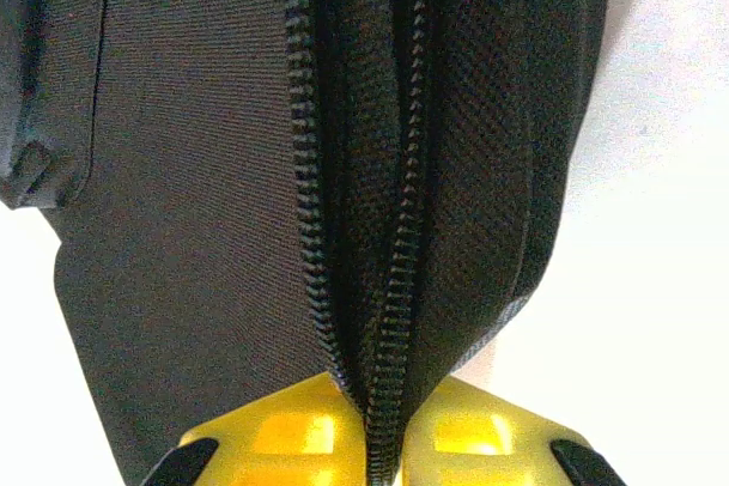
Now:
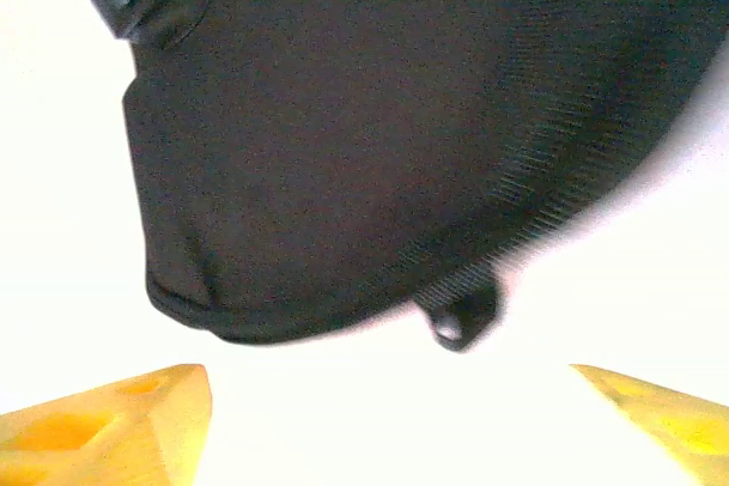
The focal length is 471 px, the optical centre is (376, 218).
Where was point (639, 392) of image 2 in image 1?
on the gripper
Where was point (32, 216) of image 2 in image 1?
out of view
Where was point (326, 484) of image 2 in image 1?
out of view
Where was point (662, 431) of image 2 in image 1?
on the gripper
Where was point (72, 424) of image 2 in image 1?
on the gripper
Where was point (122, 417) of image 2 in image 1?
on the gripper
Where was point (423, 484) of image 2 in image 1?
out of view
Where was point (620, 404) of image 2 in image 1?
on the gripper
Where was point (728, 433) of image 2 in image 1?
on the gripper
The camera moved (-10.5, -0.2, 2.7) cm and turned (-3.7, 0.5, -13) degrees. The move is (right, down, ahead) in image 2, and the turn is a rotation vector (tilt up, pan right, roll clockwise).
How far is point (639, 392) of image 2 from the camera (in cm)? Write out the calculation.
Match in image 1: it moves with the camera, so can't triangulate
Depth ≈ 7.9 cm
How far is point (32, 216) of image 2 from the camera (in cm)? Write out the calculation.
Match in image 1: out of view, so can't triangulate
Depth ≈ 51.3 cm
